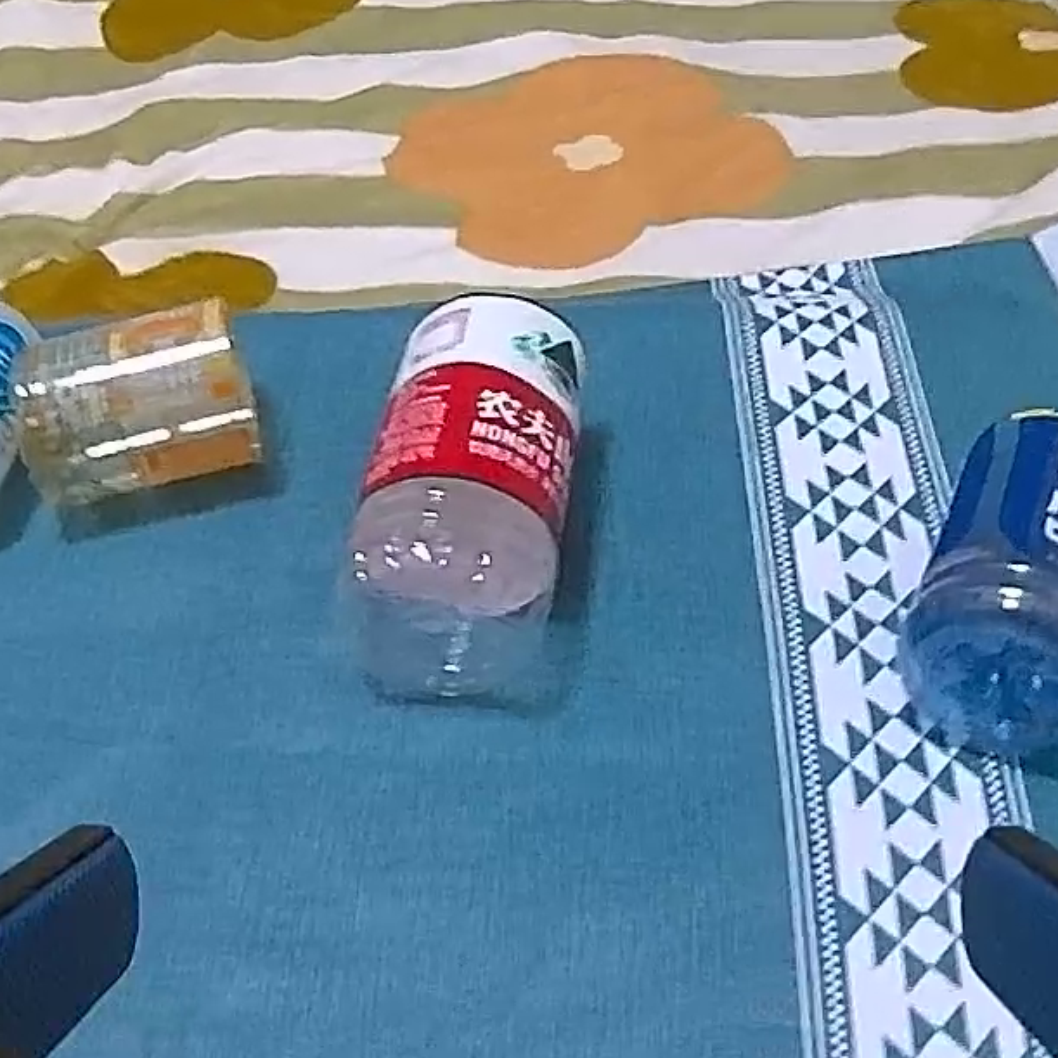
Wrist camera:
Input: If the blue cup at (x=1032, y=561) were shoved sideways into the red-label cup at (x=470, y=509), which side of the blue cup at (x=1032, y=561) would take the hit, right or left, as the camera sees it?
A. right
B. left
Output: B
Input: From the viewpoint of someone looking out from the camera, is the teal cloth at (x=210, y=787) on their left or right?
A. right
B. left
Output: B
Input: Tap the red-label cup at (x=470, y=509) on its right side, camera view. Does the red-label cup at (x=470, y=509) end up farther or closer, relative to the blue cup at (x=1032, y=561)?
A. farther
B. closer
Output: A
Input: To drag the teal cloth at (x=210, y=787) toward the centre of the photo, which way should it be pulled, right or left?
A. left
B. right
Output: B
